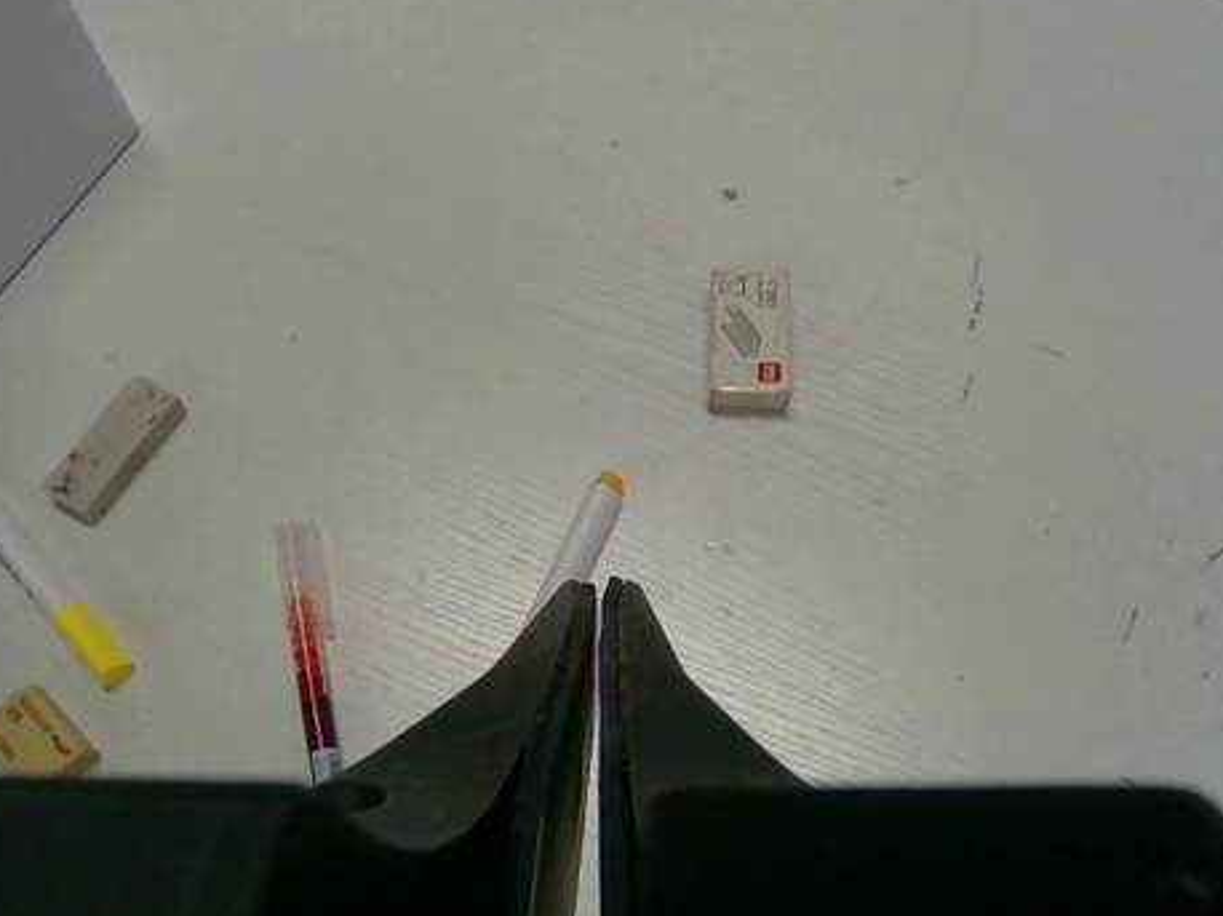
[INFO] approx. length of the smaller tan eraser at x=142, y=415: 5.5 cm
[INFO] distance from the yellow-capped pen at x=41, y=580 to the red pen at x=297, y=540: 8.8 cm
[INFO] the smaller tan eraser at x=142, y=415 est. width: 2.4 cm
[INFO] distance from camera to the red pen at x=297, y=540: 37.5 cm
